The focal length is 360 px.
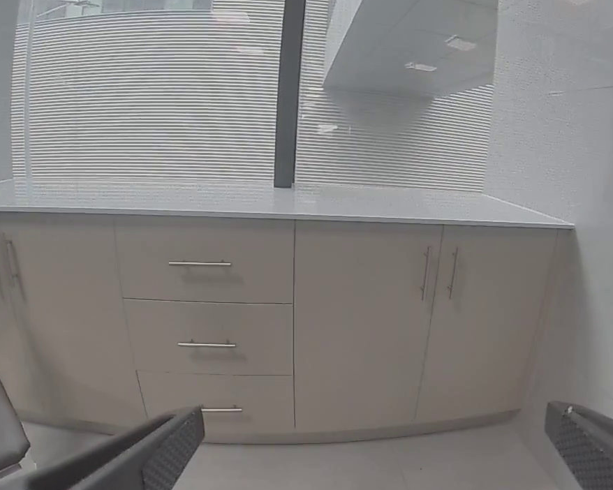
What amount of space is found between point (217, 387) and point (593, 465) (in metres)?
1.05

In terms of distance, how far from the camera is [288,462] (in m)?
1.07

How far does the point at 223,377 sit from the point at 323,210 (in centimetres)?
54.2

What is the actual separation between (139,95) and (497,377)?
5.213ft

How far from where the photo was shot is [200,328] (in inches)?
37.02

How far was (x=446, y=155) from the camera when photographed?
1.33 m

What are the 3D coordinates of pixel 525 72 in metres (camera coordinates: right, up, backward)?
(0.763, 0.618, -1.055)

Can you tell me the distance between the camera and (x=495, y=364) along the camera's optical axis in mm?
1008

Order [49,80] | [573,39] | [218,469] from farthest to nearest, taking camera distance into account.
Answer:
[49,80] > [218,469] > [573,39]

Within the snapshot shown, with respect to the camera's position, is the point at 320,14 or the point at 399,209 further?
the point at 320,14

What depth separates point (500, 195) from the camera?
1.26m

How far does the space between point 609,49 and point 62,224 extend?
58.96 inches

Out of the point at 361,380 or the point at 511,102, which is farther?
the point at 511,102

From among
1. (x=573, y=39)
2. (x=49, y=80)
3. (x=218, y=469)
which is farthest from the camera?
(x=49, y=80)

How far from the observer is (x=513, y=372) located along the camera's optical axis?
1.02m

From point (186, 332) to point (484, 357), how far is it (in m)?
0.86

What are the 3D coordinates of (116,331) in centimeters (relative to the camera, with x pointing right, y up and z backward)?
(-52.1, -23.4, -94.0)

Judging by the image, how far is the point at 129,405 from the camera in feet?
3.34

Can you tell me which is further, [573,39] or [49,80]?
[49,80]

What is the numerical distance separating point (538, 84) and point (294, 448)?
147.2 cm

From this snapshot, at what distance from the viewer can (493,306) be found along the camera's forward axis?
3.101 ft

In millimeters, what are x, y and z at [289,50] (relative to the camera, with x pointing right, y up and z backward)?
(-73, 656, -1142)

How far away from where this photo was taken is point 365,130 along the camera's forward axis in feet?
4.23
